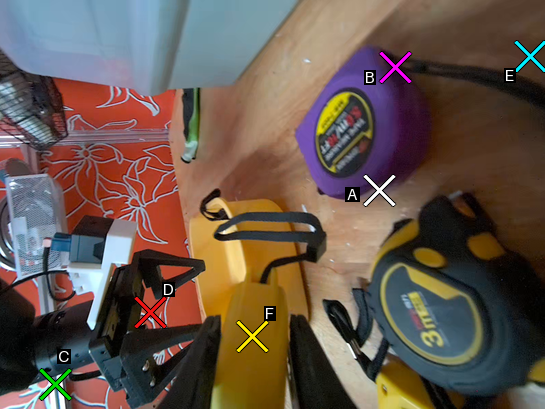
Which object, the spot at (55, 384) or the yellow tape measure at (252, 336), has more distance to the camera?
I think the spot at (55, 384).
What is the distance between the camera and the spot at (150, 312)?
Somewhere near 790 mm.
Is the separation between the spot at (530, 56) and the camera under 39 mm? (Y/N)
N
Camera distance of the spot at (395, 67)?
It's roughly 111 mm from the lens.
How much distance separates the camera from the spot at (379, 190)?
Approximately 123 mm.
